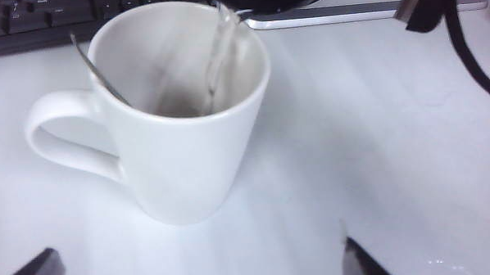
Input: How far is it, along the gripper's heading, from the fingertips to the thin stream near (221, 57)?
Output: 0.137 m.
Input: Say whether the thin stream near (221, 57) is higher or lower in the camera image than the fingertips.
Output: Higher.
